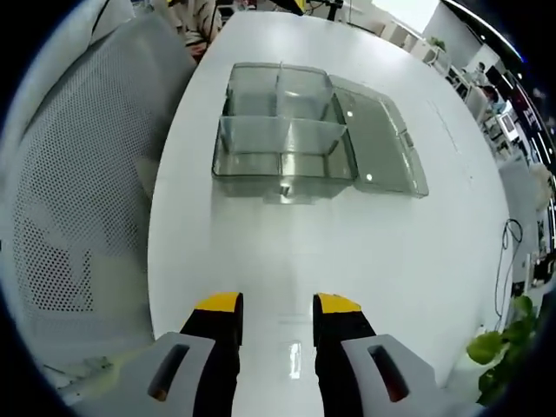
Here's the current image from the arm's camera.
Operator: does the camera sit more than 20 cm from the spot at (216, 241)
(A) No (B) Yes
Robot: (A)
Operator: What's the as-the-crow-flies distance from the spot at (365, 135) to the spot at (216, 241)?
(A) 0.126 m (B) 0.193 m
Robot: (B)
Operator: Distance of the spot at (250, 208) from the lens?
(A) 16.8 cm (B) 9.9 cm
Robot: (A)
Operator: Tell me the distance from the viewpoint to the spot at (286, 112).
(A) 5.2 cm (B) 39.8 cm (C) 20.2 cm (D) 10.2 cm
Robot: (C)
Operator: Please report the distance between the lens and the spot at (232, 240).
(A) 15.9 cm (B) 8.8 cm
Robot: (A)
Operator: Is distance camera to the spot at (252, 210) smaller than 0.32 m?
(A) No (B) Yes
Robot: (B)
